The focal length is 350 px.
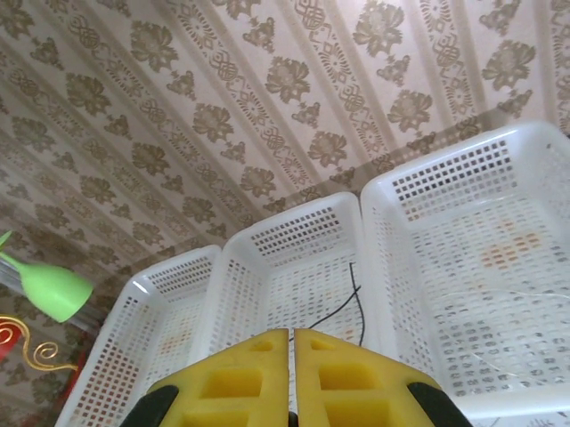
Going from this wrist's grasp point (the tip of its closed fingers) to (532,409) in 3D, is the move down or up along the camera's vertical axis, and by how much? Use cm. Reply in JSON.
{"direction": "down", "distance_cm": 11.8}

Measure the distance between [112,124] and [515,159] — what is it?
2.041ft

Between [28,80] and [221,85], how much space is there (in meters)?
0.294

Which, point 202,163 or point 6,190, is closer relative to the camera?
point 202,163

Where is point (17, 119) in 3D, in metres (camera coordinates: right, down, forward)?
(-0.446, -0.155, 0.567)

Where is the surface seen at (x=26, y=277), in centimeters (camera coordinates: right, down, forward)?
(-44.8, 10.9, 58.9)

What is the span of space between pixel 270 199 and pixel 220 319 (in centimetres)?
23.7

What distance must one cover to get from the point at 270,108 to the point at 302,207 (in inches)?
6.73

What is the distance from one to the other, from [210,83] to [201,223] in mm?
296

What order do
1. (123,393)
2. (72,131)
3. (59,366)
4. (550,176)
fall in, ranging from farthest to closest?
(59,366)
(123,393)
(72,131)
(550,176)

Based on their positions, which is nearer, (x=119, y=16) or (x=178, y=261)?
(x=119, y=16)

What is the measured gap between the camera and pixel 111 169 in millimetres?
629

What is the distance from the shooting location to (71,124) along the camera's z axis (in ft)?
1.875

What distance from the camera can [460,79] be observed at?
19.70 inches

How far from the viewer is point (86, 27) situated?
1.546 feet

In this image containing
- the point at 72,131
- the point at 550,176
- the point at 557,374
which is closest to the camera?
the point at 557,374

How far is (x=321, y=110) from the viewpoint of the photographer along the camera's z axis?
0.542 metres

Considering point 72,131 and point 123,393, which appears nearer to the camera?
point 72,131

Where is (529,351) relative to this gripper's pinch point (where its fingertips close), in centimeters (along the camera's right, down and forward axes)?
(26.4, 11.6, 28.3)

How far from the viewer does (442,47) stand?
0.473 metres

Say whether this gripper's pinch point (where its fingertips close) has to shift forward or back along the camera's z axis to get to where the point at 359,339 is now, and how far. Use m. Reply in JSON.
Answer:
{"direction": "forward", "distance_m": 0.396}

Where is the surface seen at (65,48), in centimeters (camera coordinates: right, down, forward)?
(-31.7, -23.6, 49.1)

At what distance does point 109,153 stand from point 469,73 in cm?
59.3

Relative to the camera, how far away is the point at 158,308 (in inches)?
29.93

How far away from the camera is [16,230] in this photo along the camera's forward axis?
2.440ft

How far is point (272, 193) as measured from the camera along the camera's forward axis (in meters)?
0.652

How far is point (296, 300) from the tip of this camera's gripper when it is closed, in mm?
520
